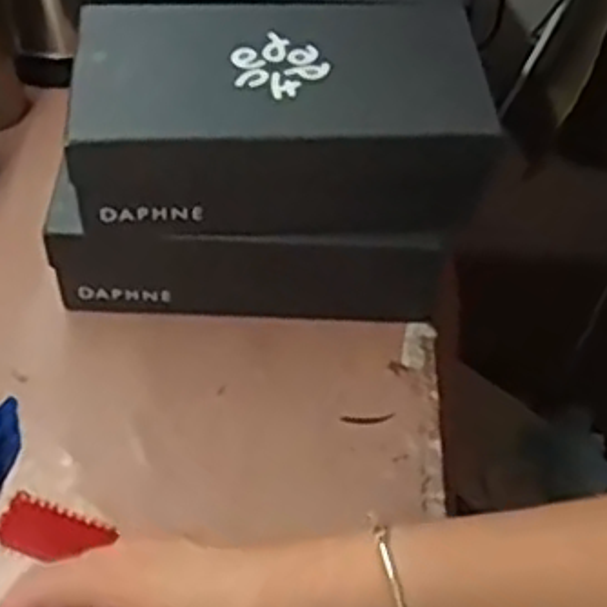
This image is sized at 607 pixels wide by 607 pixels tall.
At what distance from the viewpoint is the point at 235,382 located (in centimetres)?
77.8

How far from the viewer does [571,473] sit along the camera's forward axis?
4.192 feet

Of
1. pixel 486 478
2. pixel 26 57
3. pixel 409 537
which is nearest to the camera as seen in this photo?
pixel 409 537

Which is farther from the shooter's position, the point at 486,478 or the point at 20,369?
the point at 486,478

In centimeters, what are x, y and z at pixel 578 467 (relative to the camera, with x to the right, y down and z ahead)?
(34.6, 20.7, 128.8)

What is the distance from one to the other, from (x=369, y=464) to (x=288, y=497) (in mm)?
65

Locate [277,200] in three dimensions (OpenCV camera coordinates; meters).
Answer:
(-0.019, -0.073, 0.730)

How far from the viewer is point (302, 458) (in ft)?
2.481

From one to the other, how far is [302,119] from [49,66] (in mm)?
360

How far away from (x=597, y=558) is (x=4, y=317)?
21.64 inches

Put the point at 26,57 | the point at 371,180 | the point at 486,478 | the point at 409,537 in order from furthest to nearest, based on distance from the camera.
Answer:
the point at 486,478
the point at 26,57
the point at 371,180
the point at 409,537

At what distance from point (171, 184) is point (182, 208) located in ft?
0.084

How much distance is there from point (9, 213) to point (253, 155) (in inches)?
11.60

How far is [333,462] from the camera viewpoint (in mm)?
756

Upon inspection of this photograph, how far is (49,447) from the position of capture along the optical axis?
0.752 m

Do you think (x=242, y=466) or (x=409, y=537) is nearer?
(x=409, y=537)

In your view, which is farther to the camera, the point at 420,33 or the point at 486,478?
the point at 486,478

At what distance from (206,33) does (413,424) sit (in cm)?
32.9

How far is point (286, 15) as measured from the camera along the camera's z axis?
756mm

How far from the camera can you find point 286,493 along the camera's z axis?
742mm

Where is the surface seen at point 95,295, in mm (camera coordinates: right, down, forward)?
(-163, -6, 802)

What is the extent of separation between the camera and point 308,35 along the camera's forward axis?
2.456 feet

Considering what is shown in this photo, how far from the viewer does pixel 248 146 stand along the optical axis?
68.8 centimetres
